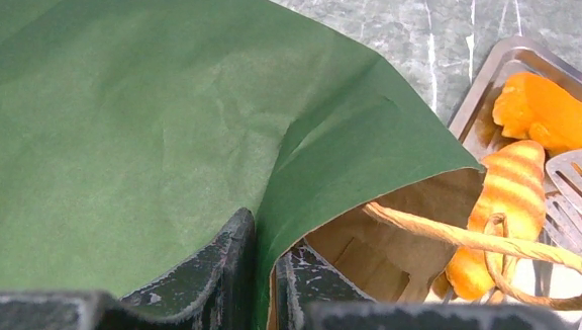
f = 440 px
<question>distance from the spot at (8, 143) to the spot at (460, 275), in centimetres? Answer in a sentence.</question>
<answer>The Euclidean distance from the spot at (8, 143) to the spot at (460, 275) measures 31.1 centimetres.</answer>
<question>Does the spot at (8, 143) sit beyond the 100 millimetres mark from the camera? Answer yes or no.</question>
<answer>yes</answer>
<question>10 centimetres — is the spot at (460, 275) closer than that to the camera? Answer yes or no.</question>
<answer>no</answer>
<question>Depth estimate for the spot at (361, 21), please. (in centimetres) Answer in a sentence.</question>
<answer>Relative to the camera, the spot at (361, 21) sits at a depth of 39.3 centimetres.</answer>
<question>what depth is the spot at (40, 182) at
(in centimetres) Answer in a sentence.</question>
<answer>The spot at (40, 182) lies at roughly 24.8 centimetres from the camera.</answer>
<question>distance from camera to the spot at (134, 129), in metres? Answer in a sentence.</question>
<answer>From where the picture was taken, the spot at (134, 129) is about 0.263 metres away.</answer>
